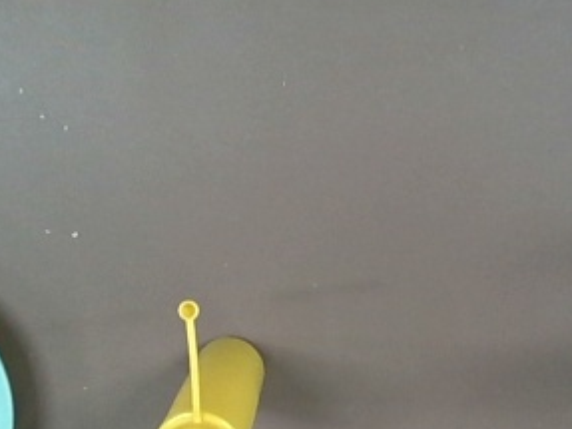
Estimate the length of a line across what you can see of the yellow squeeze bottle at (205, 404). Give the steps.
True size ≈ 4.7 cm
Endpoints: (175, 399), (256, 414)
Size in pixels = sqrt((256 - 175)^2 + (414 - 399)^2) = 82 px
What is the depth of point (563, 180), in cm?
50.2
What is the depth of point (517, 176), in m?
0.501
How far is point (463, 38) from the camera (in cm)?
48.1
